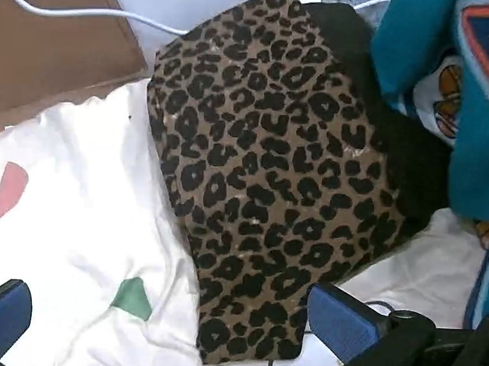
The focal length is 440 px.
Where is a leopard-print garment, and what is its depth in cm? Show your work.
Pixel: (281, 195)
Edge pixels: (169, 200), (383, 154)
Size in pixels = √((383 − 169)² + (200 − 154)²) = 219 px
True size ≈ 21.5 cm
Depth = focal length × true size / size in pixels = 440 × 21.5 / 219 = 43.2 cm
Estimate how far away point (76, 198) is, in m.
0.530
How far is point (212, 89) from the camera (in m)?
0.453
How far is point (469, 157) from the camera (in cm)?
30.5
